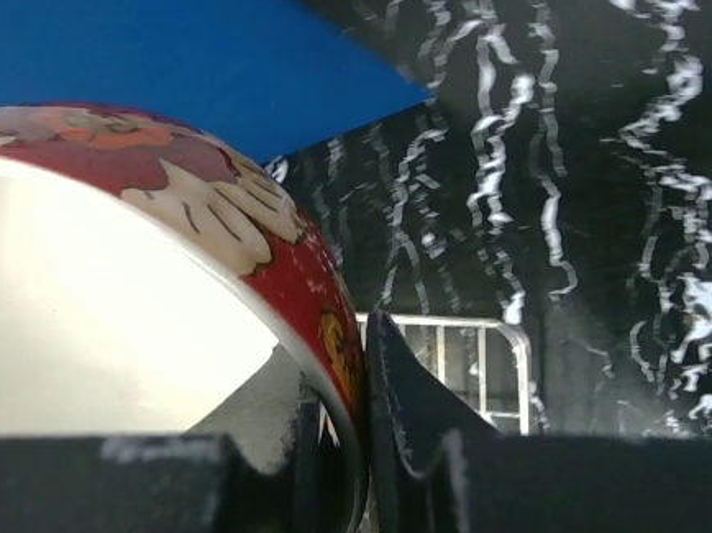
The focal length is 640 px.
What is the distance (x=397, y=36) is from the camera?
0.502m

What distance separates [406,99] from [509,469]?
463mm

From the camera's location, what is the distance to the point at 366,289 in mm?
521

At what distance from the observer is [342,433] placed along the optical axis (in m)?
0.100

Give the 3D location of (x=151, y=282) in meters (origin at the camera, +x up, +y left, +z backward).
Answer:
(-0.004, 0.047, -0.148)

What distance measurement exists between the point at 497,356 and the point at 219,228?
0.411m

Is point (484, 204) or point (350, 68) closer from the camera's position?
point (350, 68)

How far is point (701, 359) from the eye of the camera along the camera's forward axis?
0.419 meters

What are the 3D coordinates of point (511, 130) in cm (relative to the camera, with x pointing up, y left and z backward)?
(10.0, -11.3, -46.6)

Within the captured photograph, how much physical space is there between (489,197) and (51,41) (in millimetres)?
309

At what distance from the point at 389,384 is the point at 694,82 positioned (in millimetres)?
407

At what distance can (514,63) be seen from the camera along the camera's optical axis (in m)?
0.463

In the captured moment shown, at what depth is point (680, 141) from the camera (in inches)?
16.48

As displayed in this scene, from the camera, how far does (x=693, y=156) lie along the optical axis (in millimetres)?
416

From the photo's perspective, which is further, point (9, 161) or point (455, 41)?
point (455, 41)

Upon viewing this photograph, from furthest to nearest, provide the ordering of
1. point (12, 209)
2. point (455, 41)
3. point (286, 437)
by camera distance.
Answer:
point (455, 41) > point (12, 209) > point (286, 437)

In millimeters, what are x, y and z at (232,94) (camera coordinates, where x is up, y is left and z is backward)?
(106, 76, -390)

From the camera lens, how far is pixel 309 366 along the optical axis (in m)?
0.094

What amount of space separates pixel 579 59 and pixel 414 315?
223 millimetres

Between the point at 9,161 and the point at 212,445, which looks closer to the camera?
the point at 212,445

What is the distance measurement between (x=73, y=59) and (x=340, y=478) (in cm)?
27.1

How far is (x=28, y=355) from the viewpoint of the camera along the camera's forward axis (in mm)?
151

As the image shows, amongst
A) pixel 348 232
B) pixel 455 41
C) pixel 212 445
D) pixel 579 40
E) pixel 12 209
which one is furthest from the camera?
pixel 348 232
